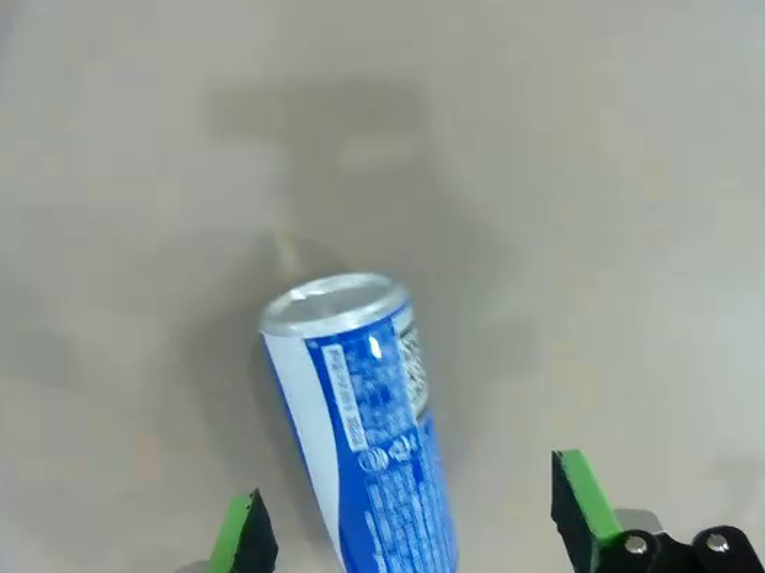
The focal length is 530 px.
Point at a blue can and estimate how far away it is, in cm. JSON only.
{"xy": [362, 455], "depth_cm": 17.5}
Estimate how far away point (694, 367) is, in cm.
26.5
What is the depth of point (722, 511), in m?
0.321
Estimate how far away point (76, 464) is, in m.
0.202
